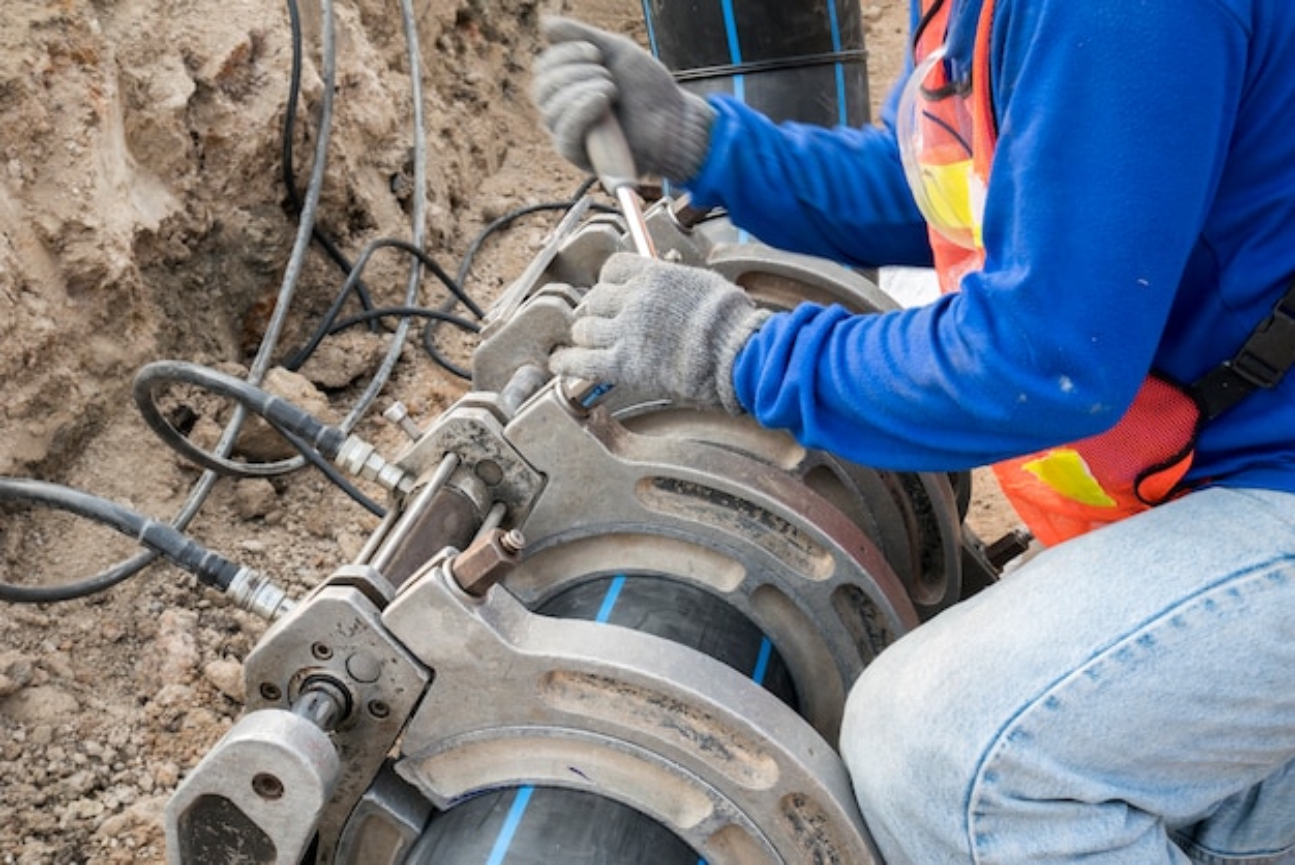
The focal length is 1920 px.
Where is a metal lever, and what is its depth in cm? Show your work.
Pixel: (619, 179)
Endpoints: (598, 121), (648, 257)
Span in pixels = √((648 − 598)² + (257 − 121)²) = 145 px
True span ≈ 10.7 cm
Depth = focal length × true span ÷ span in pixels = 1920 × 10.7 ÷ 145 = 141.7 cm
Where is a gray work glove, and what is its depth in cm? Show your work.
Pixel: (660, 332)
Endpoints: (571, 327), (749, 336)
Span in pixels = √((749 − 571)² + (336 − 327)²) = 178 px
True span ≈ 11.6 cm
Depth = focal length × true span ÷ span in pixels = 1920 × 11.6 ÷ 178 = 125.1 cm
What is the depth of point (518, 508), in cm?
139.9
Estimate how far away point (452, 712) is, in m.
1.22
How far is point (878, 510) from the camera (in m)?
1.59
